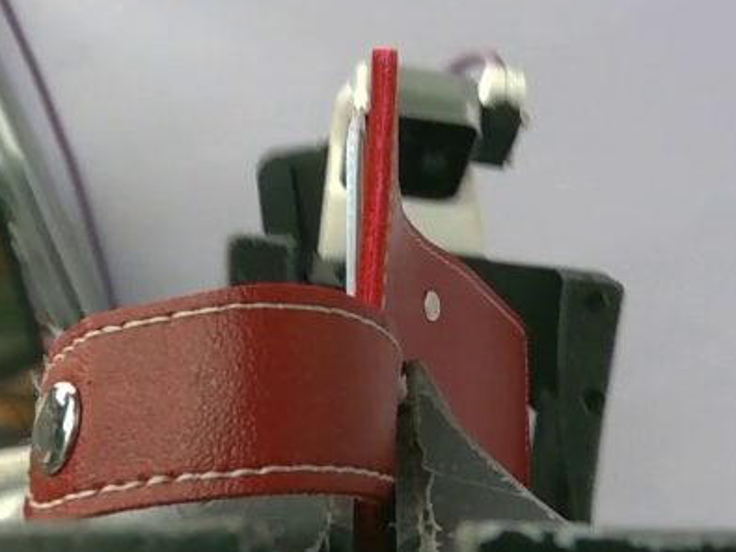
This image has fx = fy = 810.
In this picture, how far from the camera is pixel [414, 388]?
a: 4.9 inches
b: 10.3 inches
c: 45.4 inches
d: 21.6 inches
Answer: a
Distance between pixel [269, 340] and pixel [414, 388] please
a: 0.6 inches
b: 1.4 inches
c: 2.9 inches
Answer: b
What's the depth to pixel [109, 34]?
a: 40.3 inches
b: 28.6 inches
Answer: b
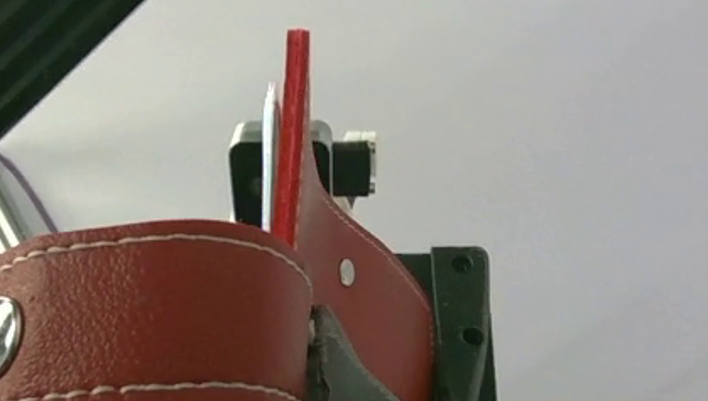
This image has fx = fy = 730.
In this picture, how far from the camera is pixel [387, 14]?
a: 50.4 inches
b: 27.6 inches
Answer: b
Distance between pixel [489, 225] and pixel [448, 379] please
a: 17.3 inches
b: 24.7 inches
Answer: a
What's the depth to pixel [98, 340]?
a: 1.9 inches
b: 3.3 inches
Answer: b
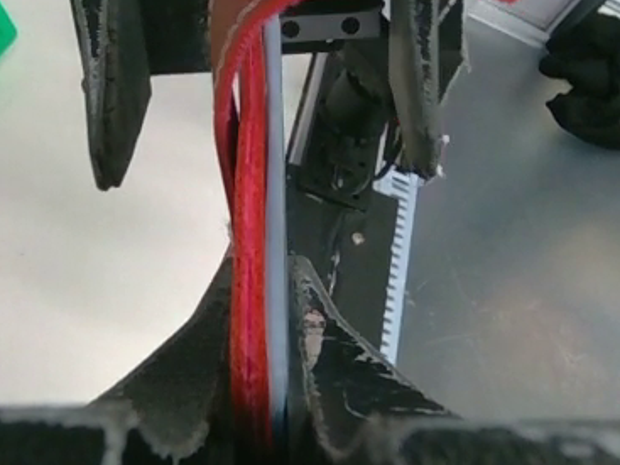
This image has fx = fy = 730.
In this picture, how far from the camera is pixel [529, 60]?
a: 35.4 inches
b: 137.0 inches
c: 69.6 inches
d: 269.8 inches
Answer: a
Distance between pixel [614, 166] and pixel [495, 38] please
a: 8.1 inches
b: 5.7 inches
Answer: a
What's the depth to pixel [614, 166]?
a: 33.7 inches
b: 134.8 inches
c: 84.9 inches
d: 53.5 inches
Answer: a
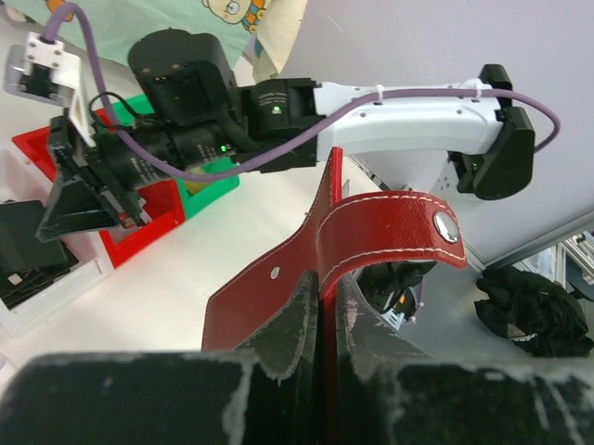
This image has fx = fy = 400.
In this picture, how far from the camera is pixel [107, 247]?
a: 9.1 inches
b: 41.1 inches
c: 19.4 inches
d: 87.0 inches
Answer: c
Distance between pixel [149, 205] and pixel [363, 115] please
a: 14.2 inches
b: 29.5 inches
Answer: a
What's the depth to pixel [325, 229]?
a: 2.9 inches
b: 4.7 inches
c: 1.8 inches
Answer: b
